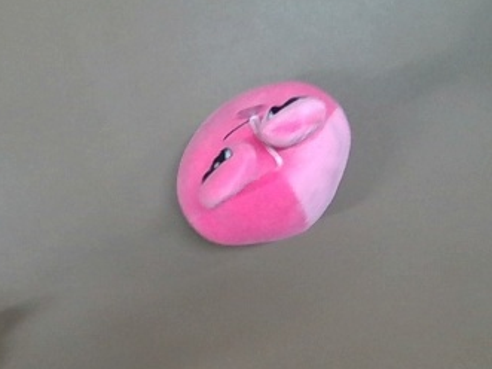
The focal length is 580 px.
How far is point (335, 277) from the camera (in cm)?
68.8
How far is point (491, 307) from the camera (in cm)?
68.3
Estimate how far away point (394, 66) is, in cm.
62.6
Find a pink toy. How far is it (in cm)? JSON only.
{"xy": [260, 170], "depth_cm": 51.2}
